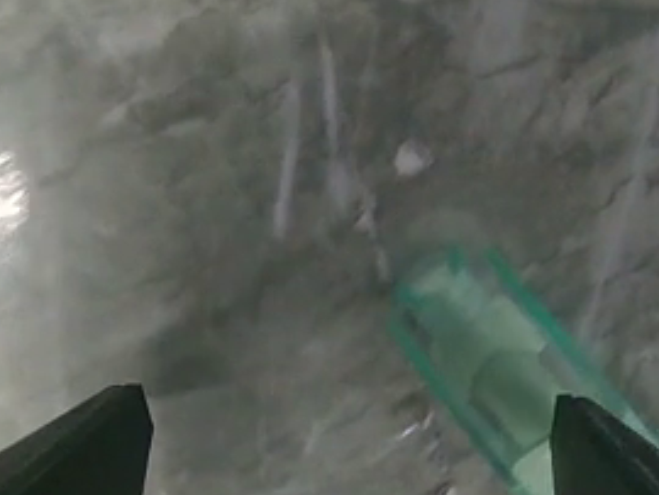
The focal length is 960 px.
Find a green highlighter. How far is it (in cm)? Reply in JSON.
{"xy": [501, 369], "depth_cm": 15.3}
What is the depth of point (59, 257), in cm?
14.4
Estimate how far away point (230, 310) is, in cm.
15.2
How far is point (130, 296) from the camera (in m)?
0.149
